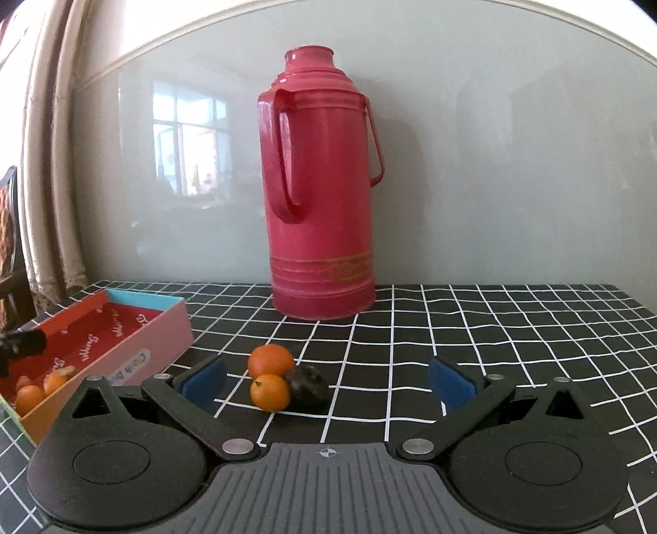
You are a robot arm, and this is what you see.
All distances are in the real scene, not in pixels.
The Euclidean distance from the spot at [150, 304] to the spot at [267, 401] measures 22.5 cm.
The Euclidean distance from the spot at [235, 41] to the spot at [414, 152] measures 39.7 cm.
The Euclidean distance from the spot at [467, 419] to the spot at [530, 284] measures 49.8 cm.
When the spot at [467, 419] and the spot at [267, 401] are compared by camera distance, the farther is the spot at [267, 401].
